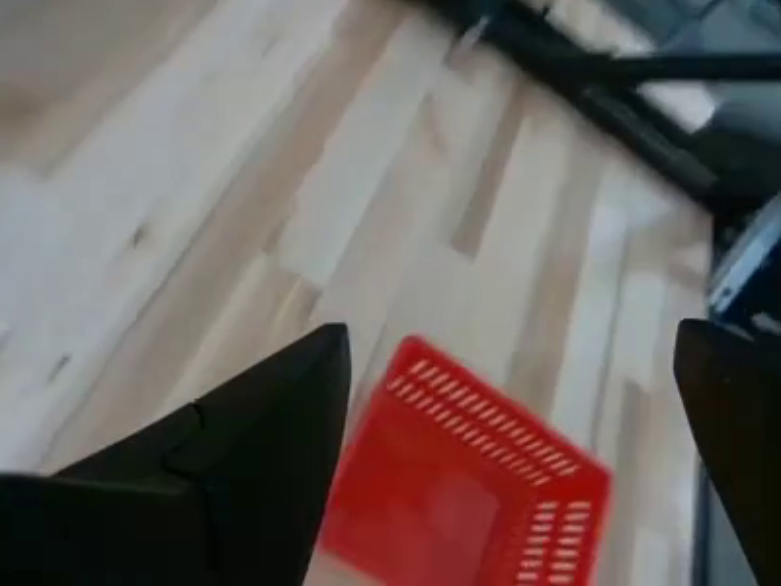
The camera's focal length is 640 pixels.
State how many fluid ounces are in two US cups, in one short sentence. Two US cups hold 16 US fluid ounces.
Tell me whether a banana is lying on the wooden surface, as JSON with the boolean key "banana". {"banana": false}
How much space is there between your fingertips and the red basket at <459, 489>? Approximately 11.4 inches
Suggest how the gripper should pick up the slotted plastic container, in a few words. Pinch one side wall by the rim
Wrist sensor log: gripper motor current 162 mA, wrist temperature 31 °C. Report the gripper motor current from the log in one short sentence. The gripper motor current is 162 mA.
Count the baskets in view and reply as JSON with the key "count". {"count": 1}
